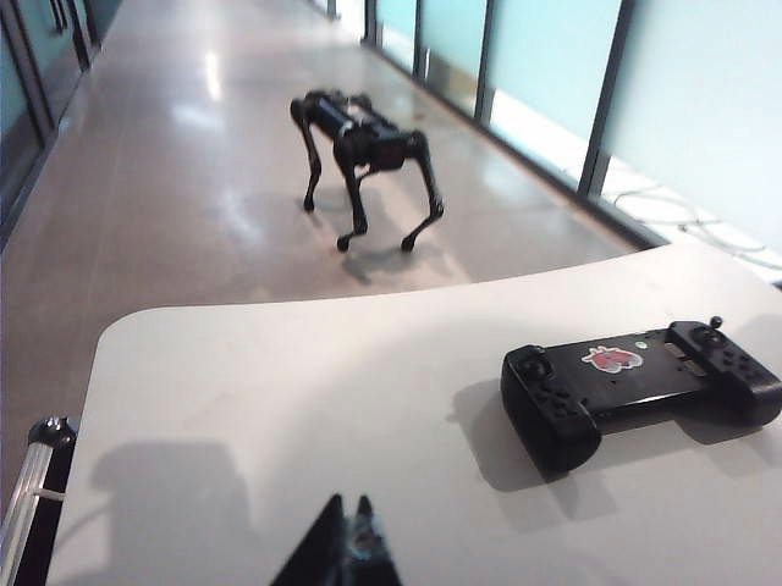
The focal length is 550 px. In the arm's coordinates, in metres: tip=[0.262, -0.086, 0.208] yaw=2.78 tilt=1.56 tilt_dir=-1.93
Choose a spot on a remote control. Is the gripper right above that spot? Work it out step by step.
Remote control: pixel (635, 385)
Going straight down, the gripper lands: below the image
Gap right in the image ≈ 0.195 m
Gap up in the image ≈ 0.296 m
Image right, in the arm's axes = (cos(yaw), sin(yaw)) = (cos(2.78), sin(2.78)) = (-0.935, 0.354)
Image up, in the arm's axes = (-sin(yaw), cos(yaw)) = (-0.354, -0.935)
Move = gap right × image right + gap up × image up = 0.195 × (-0.935, 0.354) + 0.296 × (-0.354, -0.935) = (-0.287, -0.208) m
New position = tip + move = (0.262, -0.086) + (-0.287, -0.208) = (-0.025, -0.294) m
Distance to move = √((-0.287)² + (-0.208)²) = 0.354 m
Lined up (within 0.02 m)? 0.354 ≥ 0.02, so no
